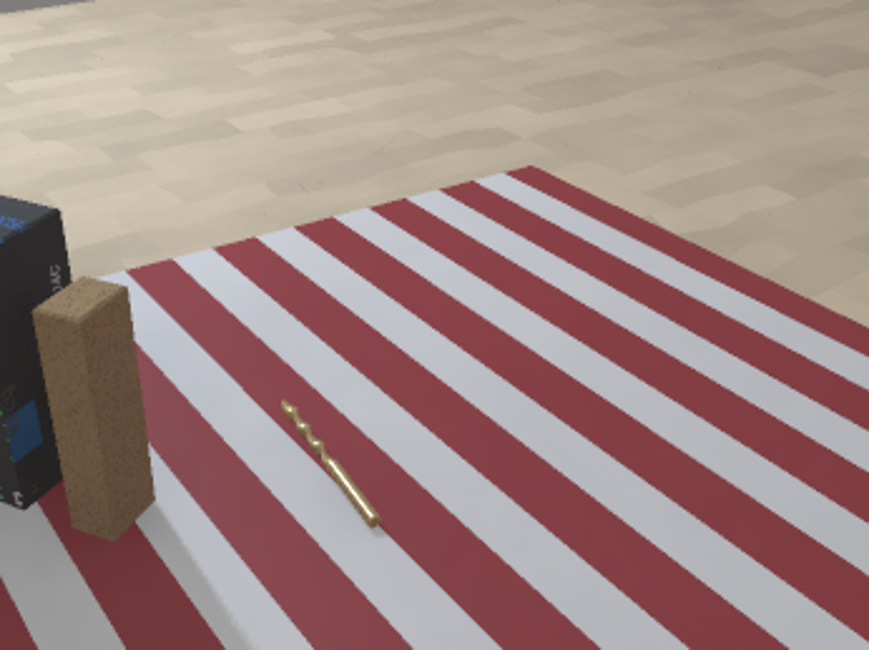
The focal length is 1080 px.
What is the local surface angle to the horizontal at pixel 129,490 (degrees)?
90°
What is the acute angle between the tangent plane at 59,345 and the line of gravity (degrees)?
0°
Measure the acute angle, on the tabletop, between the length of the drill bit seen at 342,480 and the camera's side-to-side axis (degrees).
61°
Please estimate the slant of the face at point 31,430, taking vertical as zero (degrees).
0°
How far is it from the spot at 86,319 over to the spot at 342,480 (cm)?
9 cm
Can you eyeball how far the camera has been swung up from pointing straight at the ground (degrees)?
60°
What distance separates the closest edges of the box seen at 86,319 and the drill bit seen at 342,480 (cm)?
5 cm
